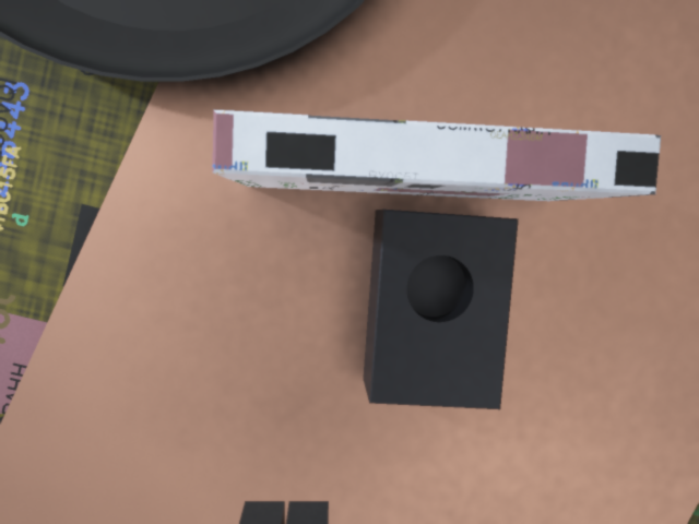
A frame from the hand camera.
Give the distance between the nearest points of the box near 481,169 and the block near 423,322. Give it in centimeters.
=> 0.6
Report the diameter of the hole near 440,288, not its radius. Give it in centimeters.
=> 2.1
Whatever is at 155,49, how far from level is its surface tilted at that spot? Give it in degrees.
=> 23
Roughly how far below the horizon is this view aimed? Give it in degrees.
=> 84
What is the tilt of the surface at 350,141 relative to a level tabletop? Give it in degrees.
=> 0
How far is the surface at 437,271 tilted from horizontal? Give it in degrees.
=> 0
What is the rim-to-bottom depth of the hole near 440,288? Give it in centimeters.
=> 1.0
